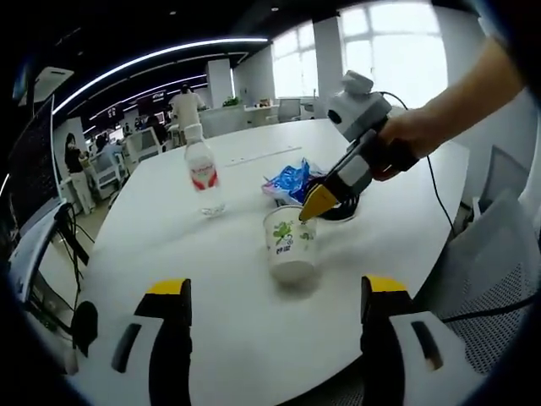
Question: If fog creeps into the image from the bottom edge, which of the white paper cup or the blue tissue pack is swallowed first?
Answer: The white paper cup

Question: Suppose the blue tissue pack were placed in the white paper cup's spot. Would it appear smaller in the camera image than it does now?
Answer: No

